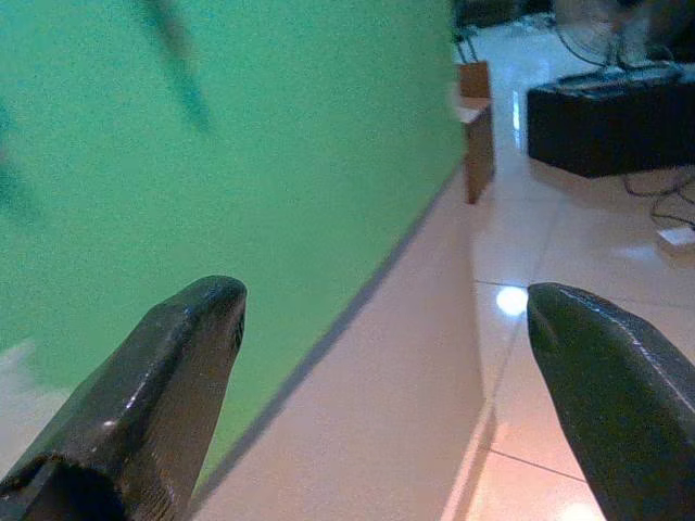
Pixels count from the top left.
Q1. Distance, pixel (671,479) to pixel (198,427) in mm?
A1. 74 mm.

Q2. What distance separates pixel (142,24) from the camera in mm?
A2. 200 mm.

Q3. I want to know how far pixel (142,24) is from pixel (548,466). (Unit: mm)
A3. 898 mm.

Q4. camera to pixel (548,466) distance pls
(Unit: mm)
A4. 803 mm.

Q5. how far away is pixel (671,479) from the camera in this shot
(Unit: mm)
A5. 61 mm.

